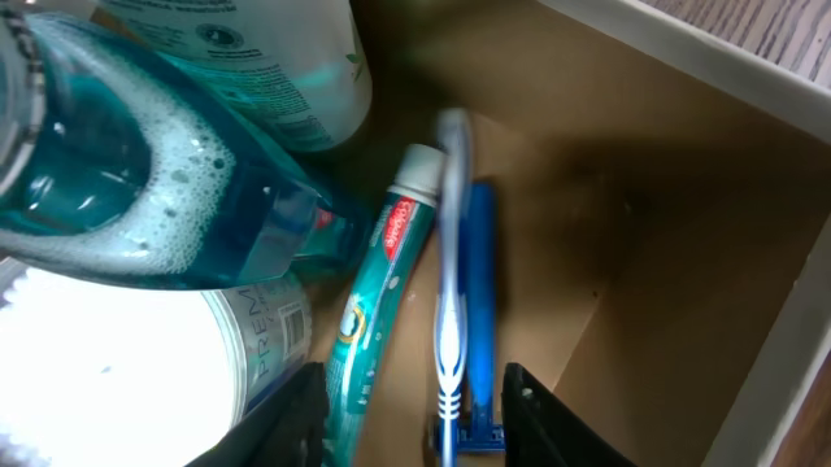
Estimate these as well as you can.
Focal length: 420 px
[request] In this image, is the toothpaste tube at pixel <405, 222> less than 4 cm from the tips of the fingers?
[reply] No
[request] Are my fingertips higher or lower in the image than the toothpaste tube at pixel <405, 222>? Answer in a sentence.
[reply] The fingertips are lower in the image.
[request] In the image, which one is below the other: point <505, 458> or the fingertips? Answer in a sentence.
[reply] Point <505, 458> appears below the fingertips in the image.
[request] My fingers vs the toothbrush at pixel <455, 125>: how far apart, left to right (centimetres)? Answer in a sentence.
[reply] The left/right displacement of the toothbrush at pixel <455, 125> relative to the tool tip is 2 cm to the right.
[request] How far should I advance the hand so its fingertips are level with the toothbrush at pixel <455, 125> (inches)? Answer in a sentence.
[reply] Counting only the direction the gripper points, the toothbrush at pixel <455, 125> is ahead of the jaw tips by 4 in.
